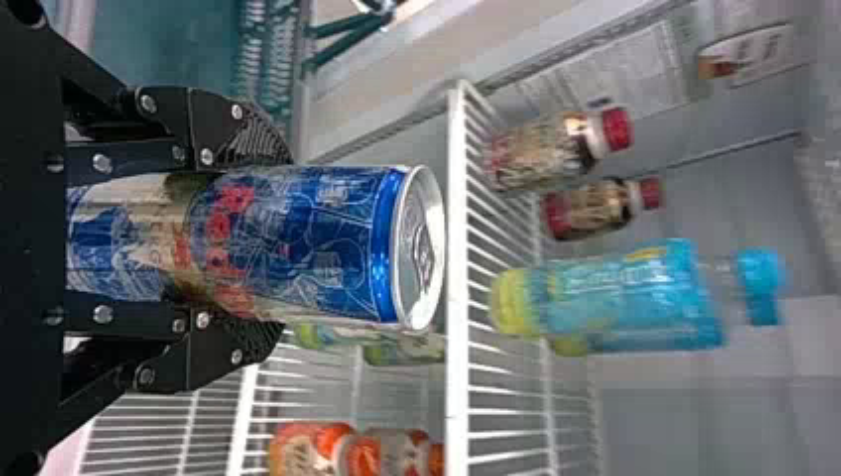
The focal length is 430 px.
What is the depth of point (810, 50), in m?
0.389
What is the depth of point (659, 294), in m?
0.300
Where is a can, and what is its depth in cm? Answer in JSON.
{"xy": [288, 242], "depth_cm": 12.8}
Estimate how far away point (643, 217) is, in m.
0.607
